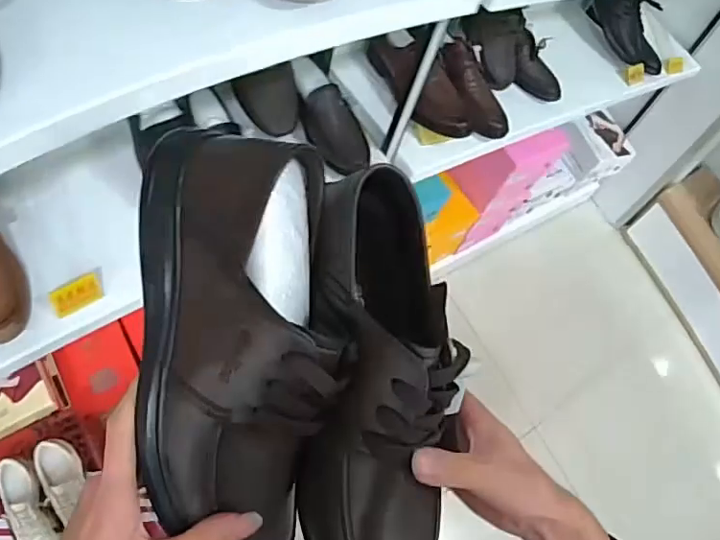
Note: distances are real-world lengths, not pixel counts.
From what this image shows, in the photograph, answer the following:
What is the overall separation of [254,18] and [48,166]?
51.9 cm

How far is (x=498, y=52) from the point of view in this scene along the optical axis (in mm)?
1130

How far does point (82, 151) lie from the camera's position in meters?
0.88

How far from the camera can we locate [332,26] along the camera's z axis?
58.1 cm

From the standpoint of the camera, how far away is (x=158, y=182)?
0.31m

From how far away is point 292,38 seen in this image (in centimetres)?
56.4

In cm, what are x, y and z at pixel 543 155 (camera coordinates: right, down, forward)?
(45.2, -28.7, 139.7)

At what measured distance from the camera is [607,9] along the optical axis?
1.28m

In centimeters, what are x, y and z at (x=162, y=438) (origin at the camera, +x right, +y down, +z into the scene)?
(-10.8, 9.2, 30.3)

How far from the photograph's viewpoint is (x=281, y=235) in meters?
0.31

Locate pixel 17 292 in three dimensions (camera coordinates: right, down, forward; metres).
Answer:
(-0.482, 0.023, 0.735)

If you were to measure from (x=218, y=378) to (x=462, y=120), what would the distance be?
83.9cm

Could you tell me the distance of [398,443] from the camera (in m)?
0.31

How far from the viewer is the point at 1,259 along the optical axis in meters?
0.72

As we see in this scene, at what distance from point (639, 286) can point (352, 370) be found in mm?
1995
